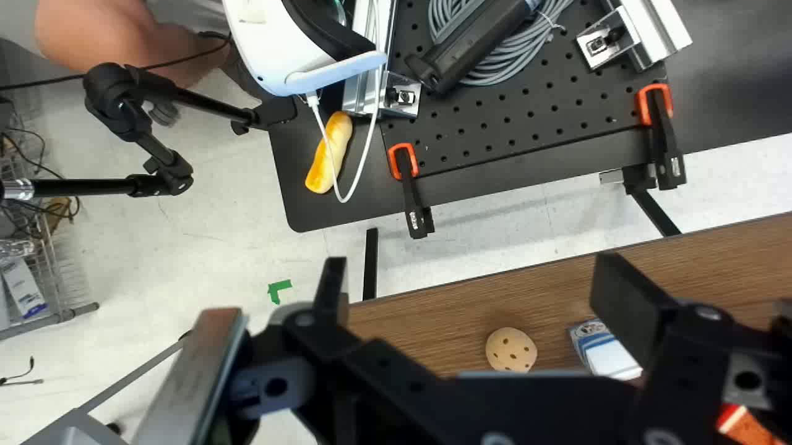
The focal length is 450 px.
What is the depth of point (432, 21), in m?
0.501
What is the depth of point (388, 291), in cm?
134.2
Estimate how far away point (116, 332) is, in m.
1.470
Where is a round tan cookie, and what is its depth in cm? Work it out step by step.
Position in the image: (512, 351)
Edge pixels: (485, 347), (537, 352)
Span in the image = sqrt((537 - 485)^2 + (352 - 347)^2) = 52 px
Physical span ≈ 5.9 cm
Depth = focal length * physical span / span in the image = 450 * 5.9 / 52 = 51.1 cm
